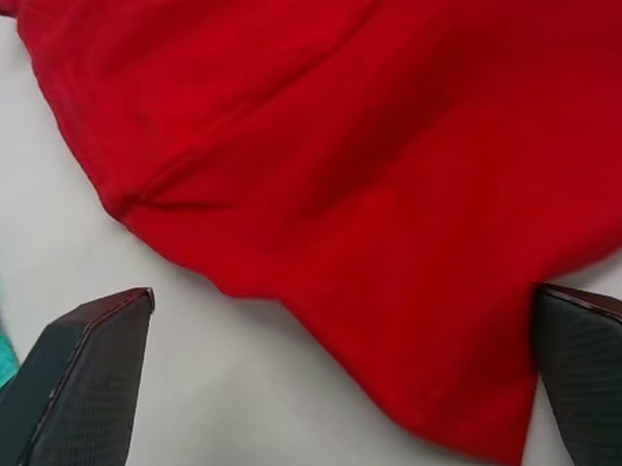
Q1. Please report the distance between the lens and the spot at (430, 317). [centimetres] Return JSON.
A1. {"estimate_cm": 9.3}

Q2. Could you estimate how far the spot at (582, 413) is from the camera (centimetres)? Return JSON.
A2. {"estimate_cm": 8.0}

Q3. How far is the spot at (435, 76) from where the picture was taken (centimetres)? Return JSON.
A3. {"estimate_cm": 10.8}

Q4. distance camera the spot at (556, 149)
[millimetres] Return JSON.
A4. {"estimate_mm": 100}

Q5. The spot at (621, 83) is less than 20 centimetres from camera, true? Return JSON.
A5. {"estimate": true}

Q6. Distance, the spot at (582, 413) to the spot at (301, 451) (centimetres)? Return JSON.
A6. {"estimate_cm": 5.0}

